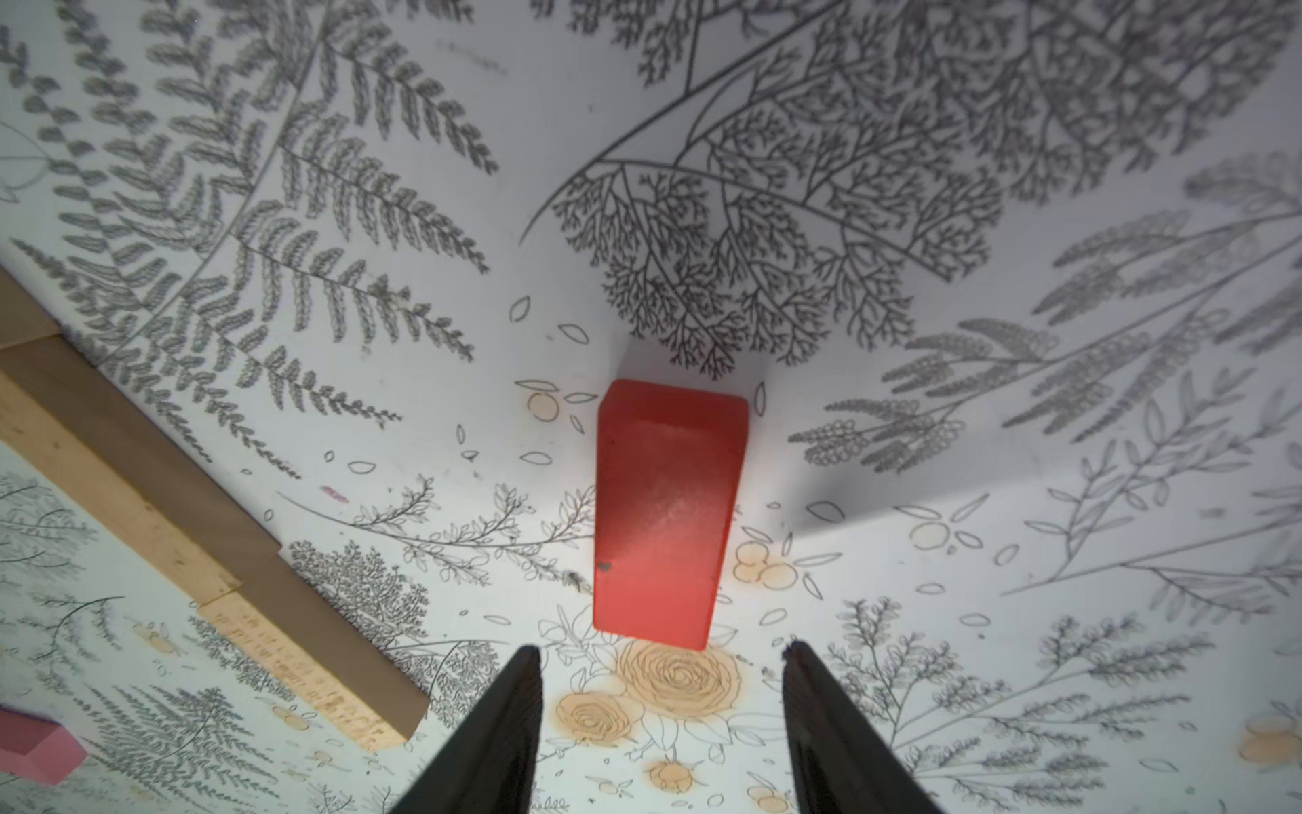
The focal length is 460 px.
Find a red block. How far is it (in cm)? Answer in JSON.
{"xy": [671, 433], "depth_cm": 8.9}
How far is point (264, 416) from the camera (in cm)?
12.4
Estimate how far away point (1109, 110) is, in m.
0.07
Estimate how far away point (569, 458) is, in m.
0.12
